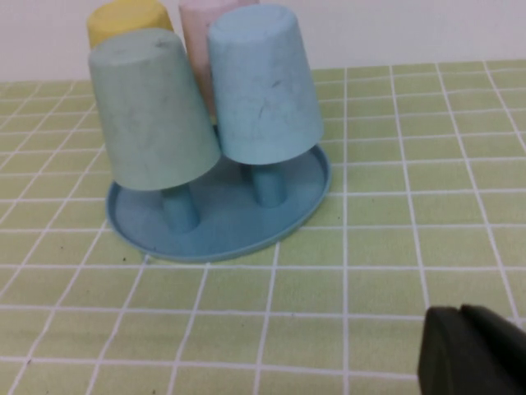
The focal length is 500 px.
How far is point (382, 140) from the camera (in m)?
0.463
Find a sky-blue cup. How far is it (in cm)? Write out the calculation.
Pixel: (261, 86)
Endpoints: (213, 92), (312, 76)
Apparent size = sqrt((312 - 213)^2 + (92 - 76)^2) = 100 px
Actual size ≈ 6.5 cm
Depth = focal length * actual size / apparent size = 500 * 6.5 / 100 = 32.5 cm
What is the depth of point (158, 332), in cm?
33.3
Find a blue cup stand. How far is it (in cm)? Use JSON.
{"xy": [231, 234], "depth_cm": 38.5}
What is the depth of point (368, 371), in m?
0.293
